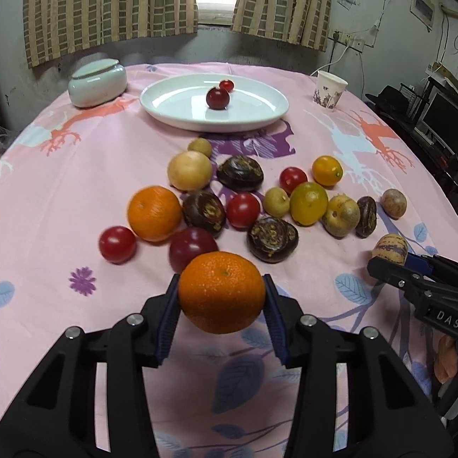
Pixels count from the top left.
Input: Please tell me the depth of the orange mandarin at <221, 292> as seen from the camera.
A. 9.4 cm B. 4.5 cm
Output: A
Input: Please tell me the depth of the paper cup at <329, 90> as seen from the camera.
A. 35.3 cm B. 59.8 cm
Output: A
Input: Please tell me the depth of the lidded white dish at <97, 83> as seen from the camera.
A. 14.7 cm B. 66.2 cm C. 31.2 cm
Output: C
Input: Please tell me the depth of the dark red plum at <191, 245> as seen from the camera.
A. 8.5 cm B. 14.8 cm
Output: B
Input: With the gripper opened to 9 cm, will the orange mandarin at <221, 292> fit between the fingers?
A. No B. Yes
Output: B
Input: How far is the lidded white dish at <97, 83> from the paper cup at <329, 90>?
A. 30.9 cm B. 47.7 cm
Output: B
